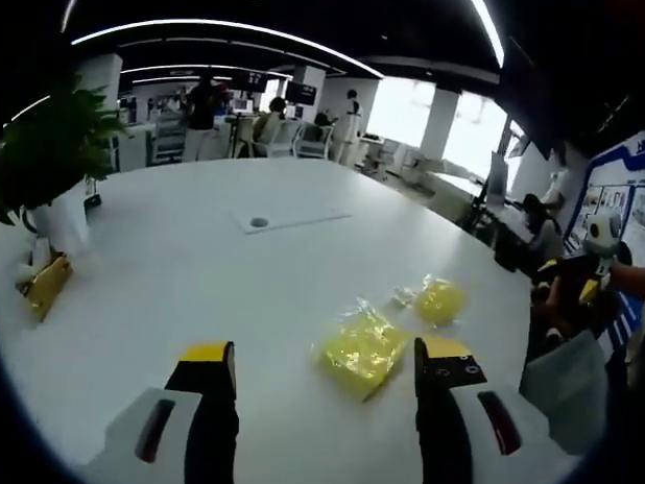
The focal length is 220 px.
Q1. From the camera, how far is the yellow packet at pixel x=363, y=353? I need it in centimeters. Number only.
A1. 21.1

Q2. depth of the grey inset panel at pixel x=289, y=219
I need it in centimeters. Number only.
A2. 51.1

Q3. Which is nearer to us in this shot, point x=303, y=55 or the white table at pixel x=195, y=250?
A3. white table at pixel x=195, y=250

